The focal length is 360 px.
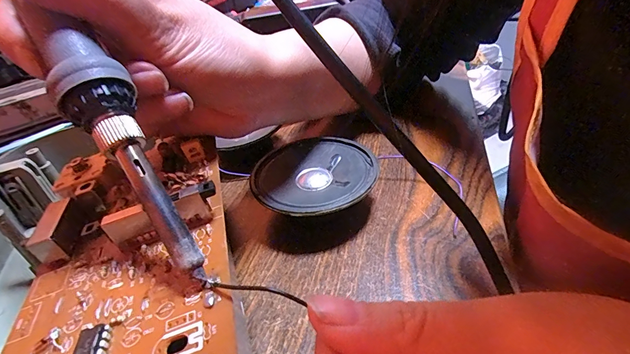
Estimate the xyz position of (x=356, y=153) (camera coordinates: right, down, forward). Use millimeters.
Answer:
(26, -15, 221)

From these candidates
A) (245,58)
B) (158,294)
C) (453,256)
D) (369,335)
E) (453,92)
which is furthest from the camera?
(453,92)

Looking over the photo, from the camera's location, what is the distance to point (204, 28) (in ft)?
0.474

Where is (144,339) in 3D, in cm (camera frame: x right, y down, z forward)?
(-4.6, 4.4, 9.6)

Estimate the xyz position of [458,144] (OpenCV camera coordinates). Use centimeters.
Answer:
(10.2, -2.3, 25.4)

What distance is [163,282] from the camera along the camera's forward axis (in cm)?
11.0

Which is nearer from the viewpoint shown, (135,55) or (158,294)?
(158,294)

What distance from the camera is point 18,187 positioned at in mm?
197

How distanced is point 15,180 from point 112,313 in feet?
0.469

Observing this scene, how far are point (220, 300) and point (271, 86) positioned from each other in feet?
0.341

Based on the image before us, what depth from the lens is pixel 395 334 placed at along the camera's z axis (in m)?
0.081

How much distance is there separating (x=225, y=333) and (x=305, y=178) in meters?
0.133

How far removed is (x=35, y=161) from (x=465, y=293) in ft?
0.794

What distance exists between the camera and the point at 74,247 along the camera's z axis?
13.0cm

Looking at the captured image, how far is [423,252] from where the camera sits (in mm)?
181

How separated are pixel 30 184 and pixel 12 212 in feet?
0.060

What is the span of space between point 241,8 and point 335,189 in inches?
25.22

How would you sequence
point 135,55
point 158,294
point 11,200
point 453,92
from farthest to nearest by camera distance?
point 453,92 > point 11,200 > point 135,55 > point 158,294

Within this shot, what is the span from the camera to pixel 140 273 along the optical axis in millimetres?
115

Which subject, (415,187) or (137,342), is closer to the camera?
(137,342)

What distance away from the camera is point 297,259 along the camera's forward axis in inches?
7.36

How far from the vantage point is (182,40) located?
0.138 metres

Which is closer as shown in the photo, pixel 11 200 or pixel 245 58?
pixel 245 58
